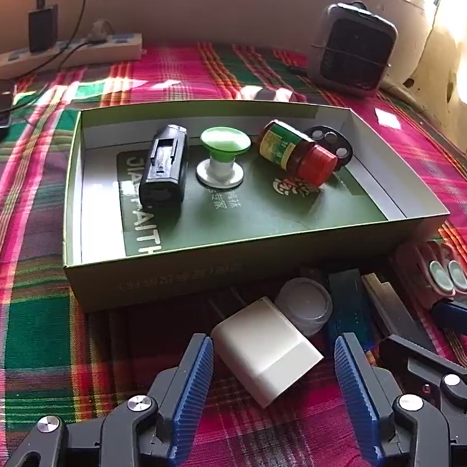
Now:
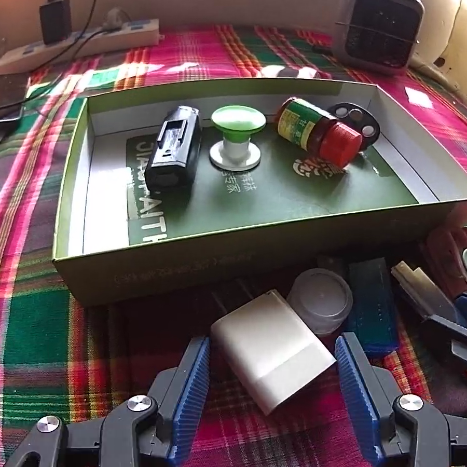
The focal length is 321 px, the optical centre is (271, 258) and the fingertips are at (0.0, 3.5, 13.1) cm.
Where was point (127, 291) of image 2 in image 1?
[130, 297]
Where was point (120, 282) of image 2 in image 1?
[124, 288]
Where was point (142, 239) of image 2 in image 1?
[139, 250]
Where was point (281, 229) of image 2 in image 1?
[268, 243]
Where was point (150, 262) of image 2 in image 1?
[153, 270]
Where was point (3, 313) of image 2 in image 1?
[2, 319]
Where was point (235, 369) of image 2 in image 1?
[233, 368]
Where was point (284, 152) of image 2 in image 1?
[264, 171]
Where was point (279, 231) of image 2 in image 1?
[266, 244]
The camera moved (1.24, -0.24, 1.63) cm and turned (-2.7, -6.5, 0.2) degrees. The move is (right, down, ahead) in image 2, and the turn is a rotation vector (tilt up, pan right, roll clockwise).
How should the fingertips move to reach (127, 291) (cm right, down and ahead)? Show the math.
Match in image 1: (130, 297)
Lens distortion: noticeable, but triangulation still works here
Corrected for the turn = (130, 297) rotated by (2.7, 6.5, -0.2) degrees = (172, 281)
Shift in x = 172 - 127 = 45 px
Pixels from centre = 172 - 271 = -99 px
Depth = (focal length · move right - pixels from centre · move ahead) / shift = (321 · 1.24 - (-99) · 1.63) / 45 = (398.04 - (-161.37)) / 45 = 559.41 / 45 = 12.4 cm
Right of the camera ≈ -6.0 cm
Down from the camera ≈ 1.4 cm
Offset = (right, down, depth) - fingertips = (-6.0, 1.4, 12.4) - (0.0, 3.5, 13.1) = (-6.0, -2.1, -0.7) cm
If I closed now, would that point be between the fingertips? no
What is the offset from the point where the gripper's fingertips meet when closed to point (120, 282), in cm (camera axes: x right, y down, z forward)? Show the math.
Match in image 1: (124, 288)
Lens distortion: noticeable, but triangulation still works here
Corrected for the turn = (124, 288) rotated by (2.7, 6.5, -0.2) degrees = (167, 272)
Shift in x = 167 - 120 = 47 px
Pixels from centre = 167 - 271 = -104 px
Depth = (focal length · move right - pixels from centre · move ahead) / shift = (321 · 1.24 - (-104) · 1.63) / 47 = (398.04 - (-169.52)) / 47 = 567.56 / 47 = 12.1 cm
Right of the camera ≈ -6.2 cm
Down from the camera ≈ 1.0 cm
Offset = (right, down, depth) - fingertips = (-6.2, 1.0, 12.1) - (0.0, 3.5, 13.1) = (-6.2, -2.5, -1.0) cm
If I closed now, would that point be between the fingertips? no
